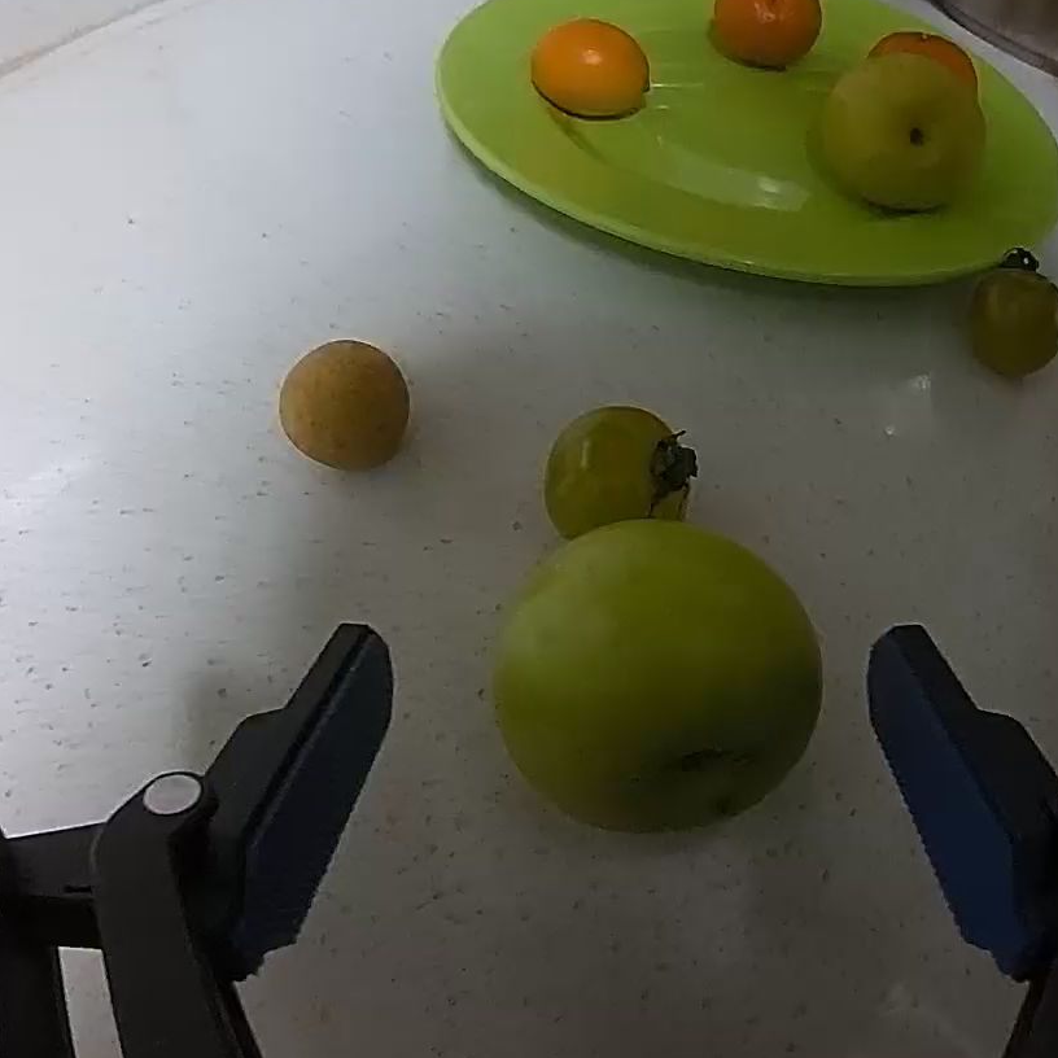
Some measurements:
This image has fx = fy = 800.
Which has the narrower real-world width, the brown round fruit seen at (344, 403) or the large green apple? the brown round fruit
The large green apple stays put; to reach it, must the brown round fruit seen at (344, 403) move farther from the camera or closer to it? closer
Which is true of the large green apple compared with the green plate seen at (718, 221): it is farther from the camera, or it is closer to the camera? closer
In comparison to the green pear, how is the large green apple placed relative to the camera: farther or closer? closer
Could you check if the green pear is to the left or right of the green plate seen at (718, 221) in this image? right
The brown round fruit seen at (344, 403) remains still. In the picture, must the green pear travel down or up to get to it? down
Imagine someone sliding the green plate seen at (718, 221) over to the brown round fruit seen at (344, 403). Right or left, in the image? left
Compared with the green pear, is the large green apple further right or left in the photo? left
